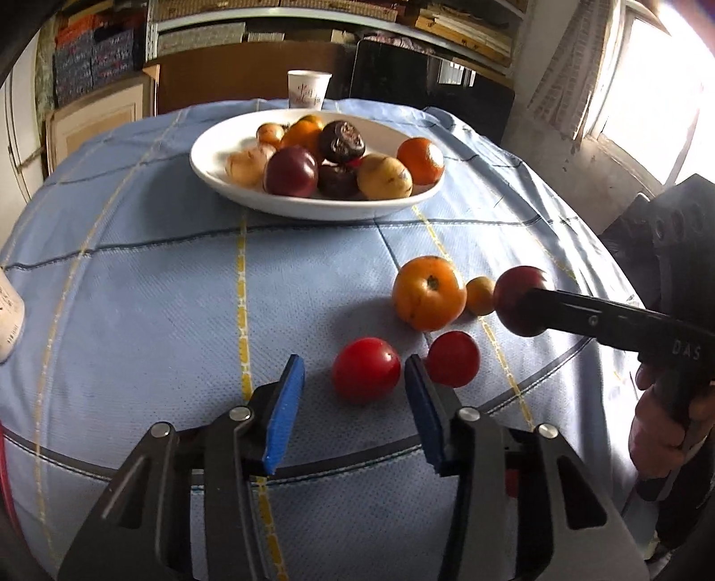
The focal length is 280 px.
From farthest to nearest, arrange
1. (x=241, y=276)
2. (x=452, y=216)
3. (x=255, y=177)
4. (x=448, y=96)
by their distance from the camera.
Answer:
(x=448, y=96), (x=452, y=216), (x=255, y=177), (x=241, y=276)

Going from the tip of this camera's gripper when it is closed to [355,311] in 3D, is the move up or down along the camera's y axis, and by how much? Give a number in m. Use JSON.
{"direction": "up", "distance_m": 0.025}

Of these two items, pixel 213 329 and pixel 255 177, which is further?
pixel 255 177

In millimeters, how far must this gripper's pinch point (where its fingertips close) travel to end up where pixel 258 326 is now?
59

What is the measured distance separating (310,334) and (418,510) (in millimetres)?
110

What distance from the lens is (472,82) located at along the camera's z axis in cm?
101.3

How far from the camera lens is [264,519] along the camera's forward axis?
86 millimetres

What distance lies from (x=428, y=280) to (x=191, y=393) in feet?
0.46

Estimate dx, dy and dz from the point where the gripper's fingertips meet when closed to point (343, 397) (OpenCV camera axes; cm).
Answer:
(-0.5, 1.7, 0.1)

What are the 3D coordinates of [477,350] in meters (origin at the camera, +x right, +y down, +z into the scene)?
(0.067, 0.030, 0.137)

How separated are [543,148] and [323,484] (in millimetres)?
1745

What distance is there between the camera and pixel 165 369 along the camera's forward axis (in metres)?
0.12

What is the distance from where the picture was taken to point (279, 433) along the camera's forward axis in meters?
0.07

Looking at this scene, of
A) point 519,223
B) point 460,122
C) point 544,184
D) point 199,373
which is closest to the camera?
point 199,373

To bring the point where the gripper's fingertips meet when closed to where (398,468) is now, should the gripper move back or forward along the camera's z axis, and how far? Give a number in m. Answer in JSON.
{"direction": "back", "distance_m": 0.018}

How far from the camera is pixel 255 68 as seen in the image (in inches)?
32.13

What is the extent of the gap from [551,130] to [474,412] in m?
1.70

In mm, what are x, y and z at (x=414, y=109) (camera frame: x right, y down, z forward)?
(144, -437, 533)

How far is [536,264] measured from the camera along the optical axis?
9.61 inches

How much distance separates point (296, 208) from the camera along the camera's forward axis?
0.562 ft

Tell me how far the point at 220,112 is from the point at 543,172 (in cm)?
159.6

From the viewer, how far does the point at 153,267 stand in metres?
0.16

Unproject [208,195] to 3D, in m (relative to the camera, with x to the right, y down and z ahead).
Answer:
(-0.132, -0.090, 0.214)

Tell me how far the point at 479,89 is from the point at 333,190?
1479 millimetres

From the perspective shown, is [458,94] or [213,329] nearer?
[213,329]

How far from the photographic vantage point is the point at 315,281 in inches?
6.88

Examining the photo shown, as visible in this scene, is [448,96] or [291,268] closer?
[291,268]
